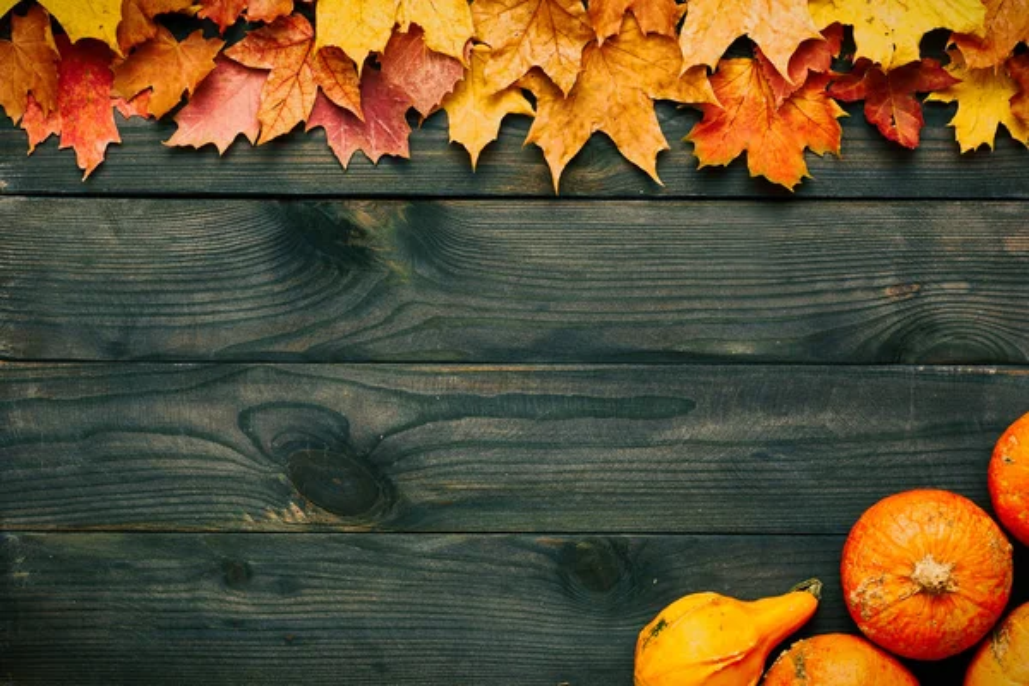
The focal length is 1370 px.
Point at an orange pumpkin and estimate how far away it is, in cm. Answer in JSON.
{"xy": [926, 573], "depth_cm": 104.2}
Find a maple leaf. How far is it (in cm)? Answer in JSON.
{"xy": [614, 100], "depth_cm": 109.9}
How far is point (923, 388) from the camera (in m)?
1.141
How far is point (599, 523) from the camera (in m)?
1.156
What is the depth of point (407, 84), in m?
1.099
